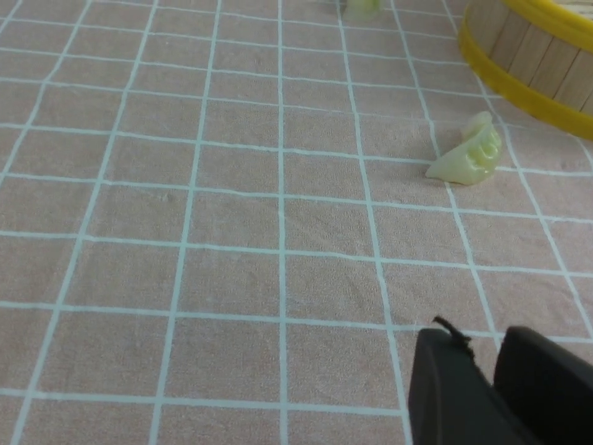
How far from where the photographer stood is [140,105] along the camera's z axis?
1.106 feet

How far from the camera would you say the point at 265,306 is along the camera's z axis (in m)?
0.25

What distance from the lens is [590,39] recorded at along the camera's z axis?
1.120 feet

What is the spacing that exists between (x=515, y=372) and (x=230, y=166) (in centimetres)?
22.6

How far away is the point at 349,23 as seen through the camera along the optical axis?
0.45 metres

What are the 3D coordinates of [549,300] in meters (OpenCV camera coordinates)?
(0.120, 0.037, 0.275)

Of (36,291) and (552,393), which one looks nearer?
(552,393)

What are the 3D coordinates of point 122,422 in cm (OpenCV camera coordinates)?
(-6.4, 7.4, 20.2)

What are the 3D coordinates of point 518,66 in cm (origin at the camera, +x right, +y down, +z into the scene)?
(14.7, -10.4, 38.5)

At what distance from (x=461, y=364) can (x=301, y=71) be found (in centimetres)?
31.7

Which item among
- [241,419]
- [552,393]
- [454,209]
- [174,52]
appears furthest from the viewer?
[174,52]

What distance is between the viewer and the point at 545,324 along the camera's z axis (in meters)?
0.27

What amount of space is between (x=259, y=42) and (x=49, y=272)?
0.789 feet

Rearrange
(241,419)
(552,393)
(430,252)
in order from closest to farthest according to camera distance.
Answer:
(552,393) < (241,419) < (430,252)

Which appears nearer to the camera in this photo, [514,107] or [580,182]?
[580,182]

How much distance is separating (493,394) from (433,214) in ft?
0.72

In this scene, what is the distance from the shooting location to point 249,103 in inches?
13.97

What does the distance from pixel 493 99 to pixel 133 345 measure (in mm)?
297

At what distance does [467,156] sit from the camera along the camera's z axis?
332 mm

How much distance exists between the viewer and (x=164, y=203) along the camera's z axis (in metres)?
0.28

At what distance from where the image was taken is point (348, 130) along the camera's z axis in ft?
1.15

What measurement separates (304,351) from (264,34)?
268 mm

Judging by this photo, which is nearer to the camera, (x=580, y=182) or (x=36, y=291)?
(x=36, y=291)
